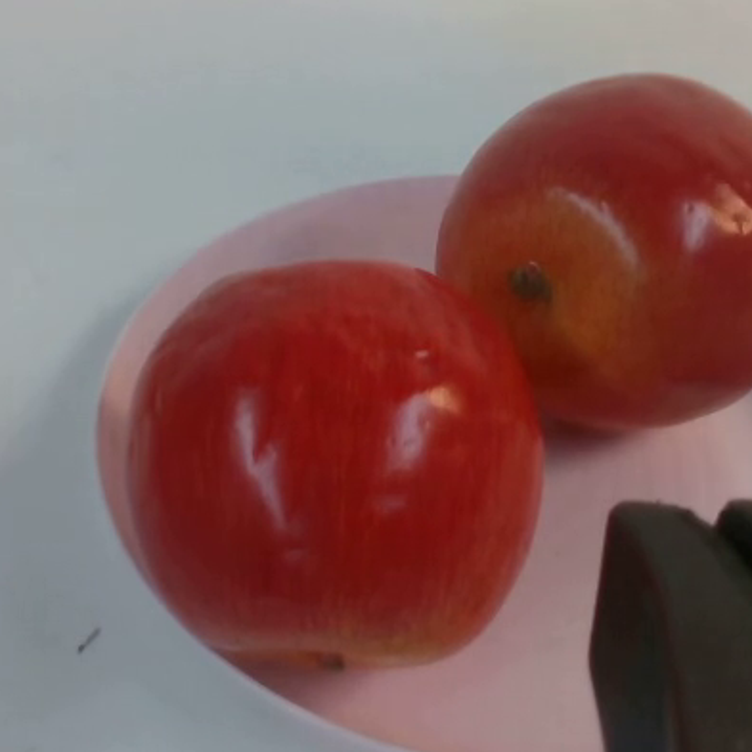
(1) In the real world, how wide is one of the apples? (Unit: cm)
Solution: 7.6 cm
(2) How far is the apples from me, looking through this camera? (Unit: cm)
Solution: 19.1 cm
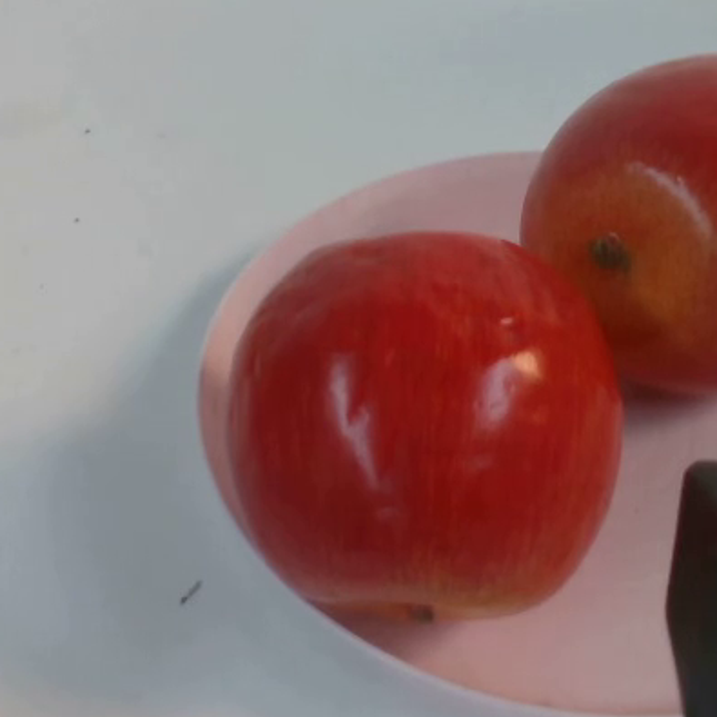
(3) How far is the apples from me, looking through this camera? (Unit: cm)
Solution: 19.1 cm
